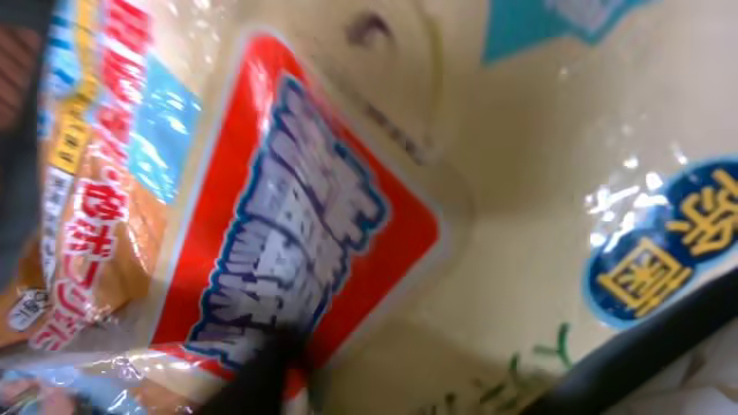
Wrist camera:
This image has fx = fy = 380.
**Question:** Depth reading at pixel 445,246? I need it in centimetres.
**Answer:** I'd estimate 6.8cm.

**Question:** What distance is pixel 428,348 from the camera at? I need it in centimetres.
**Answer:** Roughly 7.1cm from the viewpoint.

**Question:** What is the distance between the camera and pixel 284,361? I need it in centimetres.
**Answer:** Roughly 7.7cm from the viewpoint.

